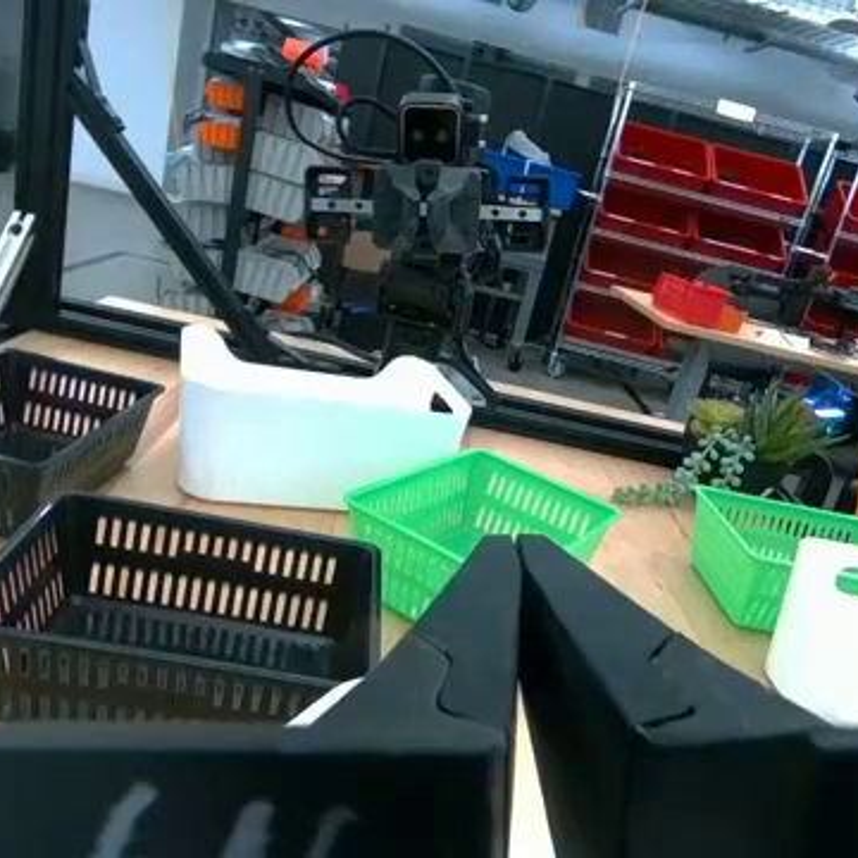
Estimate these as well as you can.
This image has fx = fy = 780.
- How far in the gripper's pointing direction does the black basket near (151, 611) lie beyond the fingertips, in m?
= 0.221
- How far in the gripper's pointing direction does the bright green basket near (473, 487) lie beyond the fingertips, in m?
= 0.384
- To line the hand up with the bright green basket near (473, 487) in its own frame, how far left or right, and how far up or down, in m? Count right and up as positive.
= [0.010, -0.164]
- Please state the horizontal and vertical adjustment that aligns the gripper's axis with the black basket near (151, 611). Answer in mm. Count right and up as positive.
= [-151, -155]
